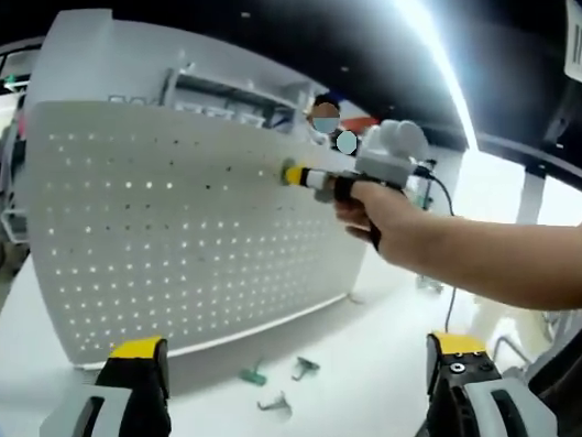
Q1. Which is the closer of the two, pixel 304,33 or pixel 235,264?
A1. Pixel 235,264.

Q2. At what distance from the camera does the table at 358,423 appear?
A2. About 9.4 in.

Q3. I want to know how far pixel 276,44 is from the camera.
A3. About 97.8 in.

